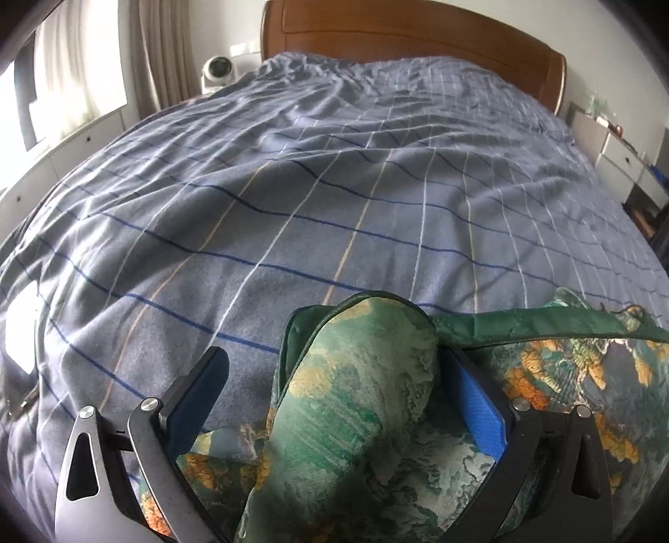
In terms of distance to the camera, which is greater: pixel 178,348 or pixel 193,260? pixel 193,260
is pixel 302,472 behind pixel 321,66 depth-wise no
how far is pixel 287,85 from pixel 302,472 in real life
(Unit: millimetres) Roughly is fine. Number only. 1004
